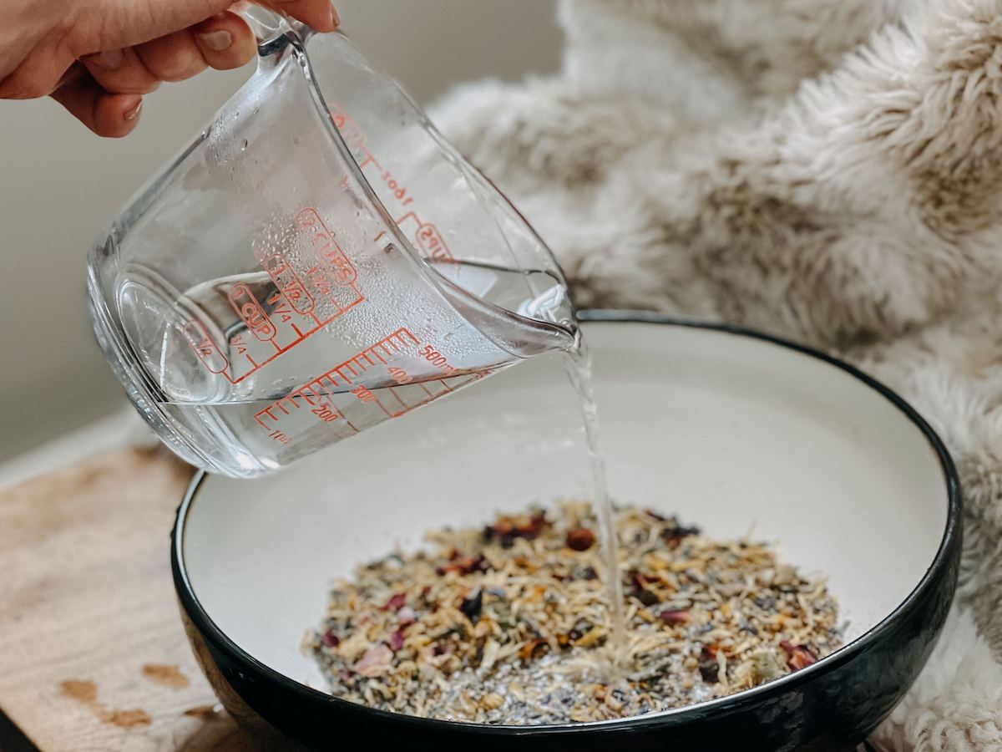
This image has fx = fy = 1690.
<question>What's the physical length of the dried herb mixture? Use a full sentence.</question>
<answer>The span of the dried herb mixture along its longest direction is 6.6 in.</answer>
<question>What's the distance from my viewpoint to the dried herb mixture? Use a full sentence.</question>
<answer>The distance between the lens and the dried herb mixture is 21.2 in.</answer>
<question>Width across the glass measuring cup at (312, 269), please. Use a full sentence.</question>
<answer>The glass measuring cup at (312, 269) is approximately 4.5 in in width.</answer>
